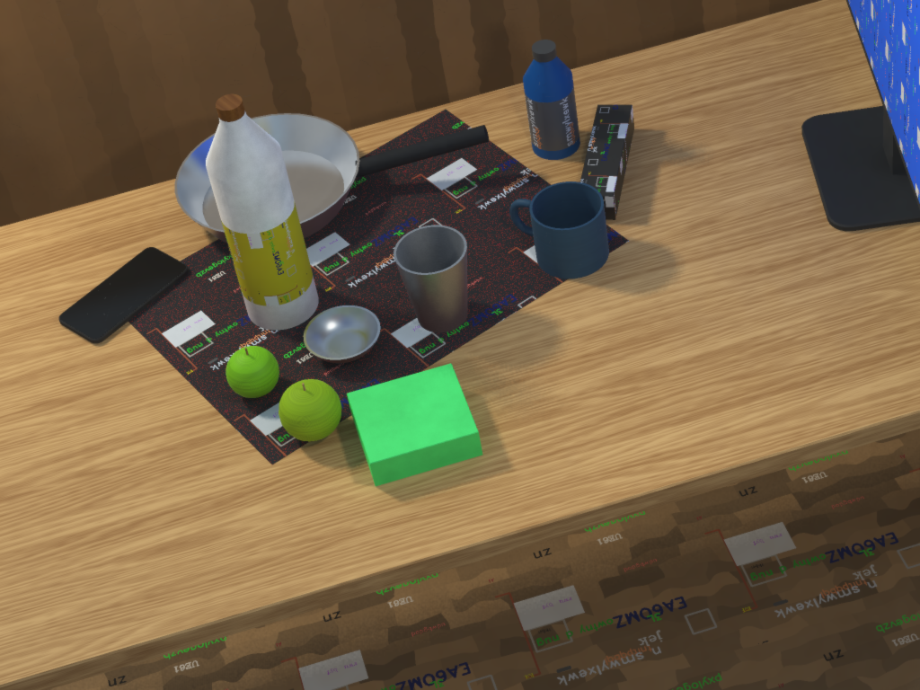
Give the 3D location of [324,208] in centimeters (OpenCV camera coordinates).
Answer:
(-17.2, -17.4, 256.2)

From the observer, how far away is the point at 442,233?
2355mm

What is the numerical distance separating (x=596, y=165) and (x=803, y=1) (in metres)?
0.710

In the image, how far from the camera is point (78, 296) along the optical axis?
2510 millimetres

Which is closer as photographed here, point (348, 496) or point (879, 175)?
point (348, 496)

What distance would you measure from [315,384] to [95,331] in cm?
34.8

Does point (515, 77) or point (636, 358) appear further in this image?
point (515, 77)

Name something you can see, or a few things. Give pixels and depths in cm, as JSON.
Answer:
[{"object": "bottle", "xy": [551, 104], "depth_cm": 251.5}, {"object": "mug", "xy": [566, 229], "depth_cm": 235.8}]

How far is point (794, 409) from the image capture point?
7.262 ft

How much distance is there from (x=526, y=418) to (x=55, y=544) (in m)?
0.541

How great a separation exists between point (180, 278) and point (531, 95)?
0.494 m

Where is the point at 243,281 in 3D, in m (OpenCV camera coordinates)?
(-0.257, -0.075, 2.381)

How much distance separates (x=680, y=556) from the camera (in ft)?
9.751

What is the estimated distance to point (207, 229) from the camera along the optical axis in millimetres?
2514

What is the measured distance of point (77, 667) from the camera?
2.097 metres

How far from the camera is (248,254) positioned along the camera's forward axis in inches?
91.93

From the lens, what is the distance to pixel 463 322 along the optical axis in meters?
2.381

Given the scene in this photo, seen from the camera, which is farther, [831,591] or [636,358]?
[831,591]
